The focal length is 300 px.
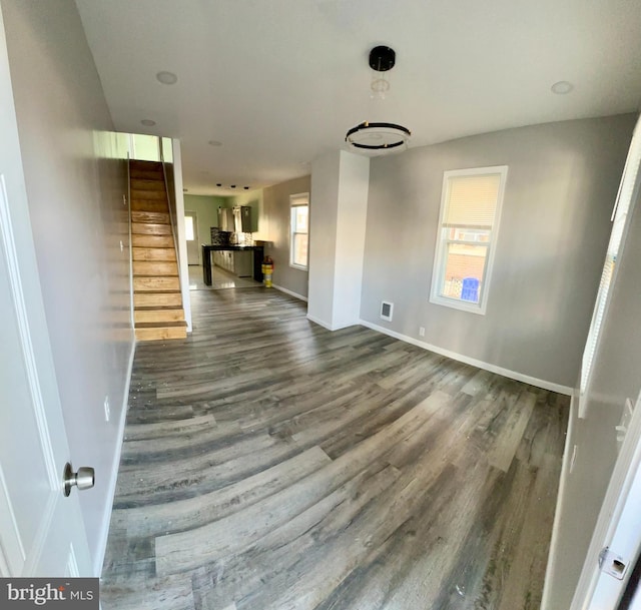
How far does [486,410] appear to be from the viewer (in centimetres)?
278

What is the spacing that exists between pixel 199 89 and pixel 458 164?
9.44ft

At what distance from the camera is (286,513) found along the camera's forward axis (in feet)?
5.52

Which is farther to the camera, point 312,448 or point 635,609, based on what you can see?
point 312,448

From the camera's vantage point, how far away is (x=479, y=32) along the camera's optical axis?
5.70 ft

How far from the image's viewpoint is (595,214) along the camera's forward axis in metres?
2.74

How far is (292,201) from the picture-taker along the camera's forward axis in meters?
6.71

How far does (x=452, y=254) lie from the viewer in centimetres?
382

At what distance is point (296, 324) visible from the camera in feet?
16.5

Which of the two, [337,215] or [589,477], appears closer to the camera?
[589,477]

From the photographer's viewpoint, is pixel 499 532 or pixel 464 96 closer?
pixel 499 532

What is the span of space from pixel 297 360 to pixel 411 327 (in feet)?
5.79

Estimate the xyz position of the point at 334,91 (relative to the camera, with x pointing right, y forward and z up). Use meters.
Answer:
(0.11, 2.51, 1.80)

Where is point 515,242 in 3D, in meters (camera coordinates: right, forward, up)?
(2.11, 3.22, 0.67)

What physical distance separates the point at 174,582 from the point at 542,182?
13.6 feet

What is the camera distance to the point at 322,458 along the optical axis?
6.89ft

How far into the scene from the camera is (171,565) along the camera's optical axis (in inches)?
55.0

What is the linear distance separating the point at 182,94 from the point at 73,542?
320cm

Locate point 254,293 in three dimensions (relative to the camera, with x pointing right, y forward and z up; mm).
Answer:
(-1548, 7016, 260)

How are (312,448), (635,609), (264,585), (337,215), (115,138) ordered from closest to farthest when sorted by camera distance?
(635,609)
(264,585)
(312,448)
(115,138)
(337,215)

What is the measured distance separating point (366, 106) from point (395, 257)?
2.11 metres

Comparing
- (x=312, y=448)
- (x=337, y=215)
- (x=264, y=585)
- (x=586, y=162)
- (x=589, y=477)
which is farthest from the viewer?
(x=337, y=215)

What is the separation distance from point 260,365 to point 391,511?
6.94 ft
